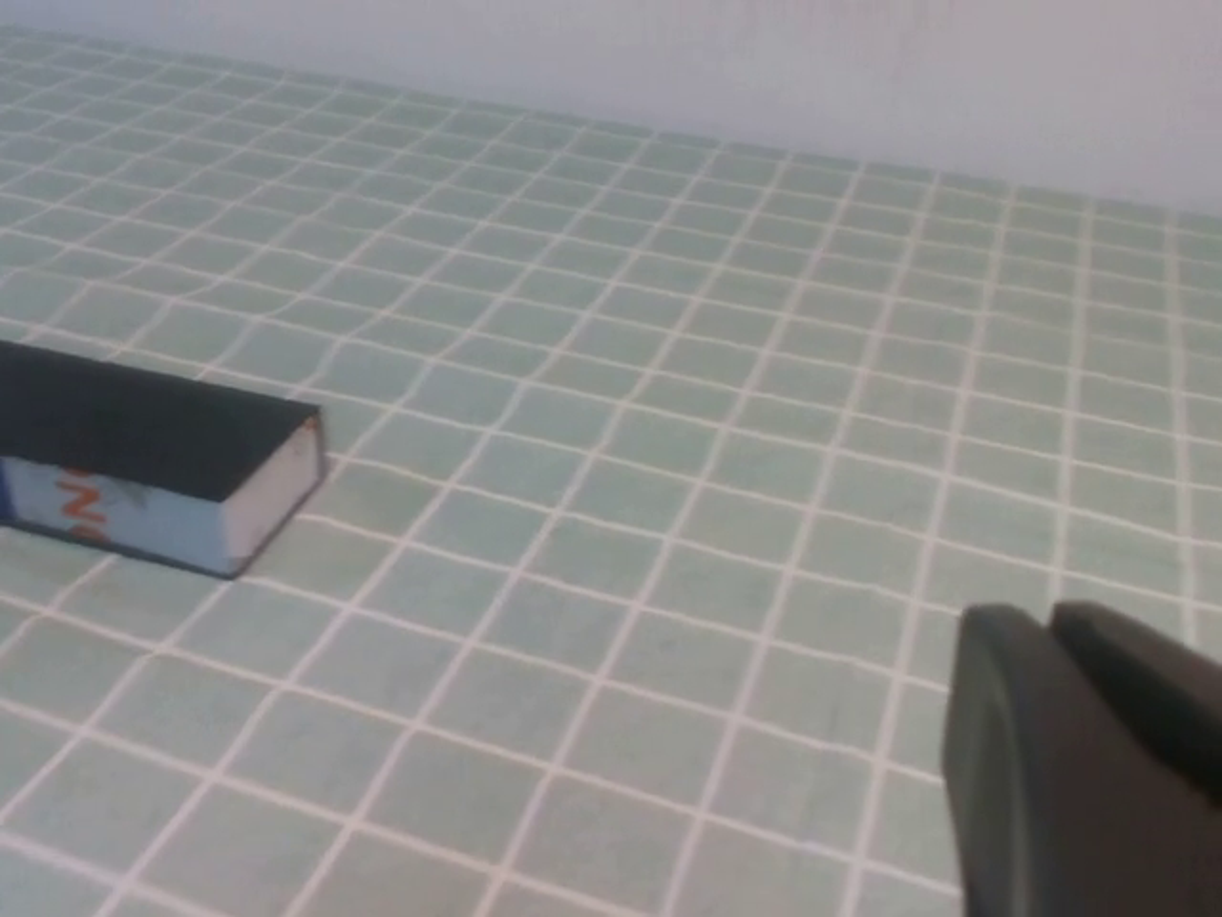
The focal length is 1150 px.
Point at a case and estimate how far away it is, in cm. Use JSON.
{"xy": [155, 470], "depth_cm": 42.1}
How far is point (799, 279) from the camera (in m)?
0.69
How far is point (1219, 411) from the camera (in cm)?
58.3
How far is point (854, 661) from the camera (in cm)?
42.9
